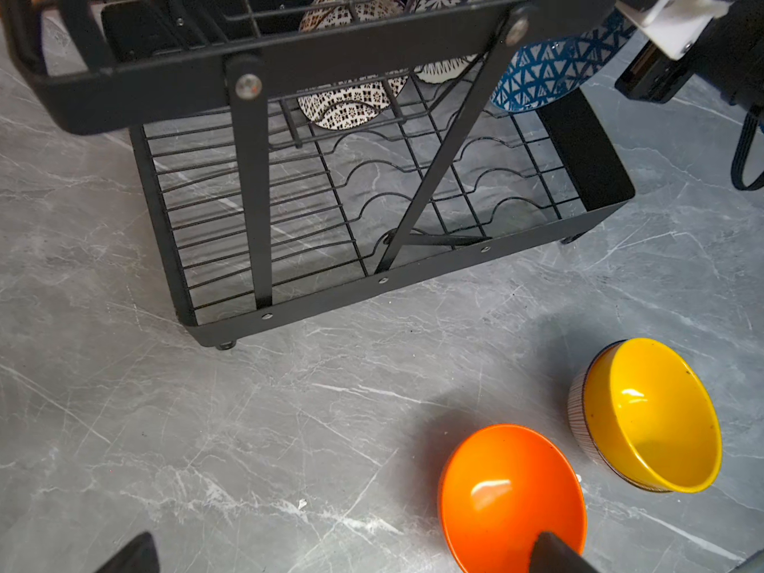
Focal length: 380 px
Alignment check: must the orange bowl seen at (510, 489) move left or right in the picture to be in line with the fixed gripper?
left
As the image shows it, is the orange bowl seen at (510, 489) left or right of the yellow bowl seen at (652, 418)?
left
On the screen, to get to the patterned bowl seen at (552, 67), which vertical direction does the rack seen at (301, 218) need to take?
up
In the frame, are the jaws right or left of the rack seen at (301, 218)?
right
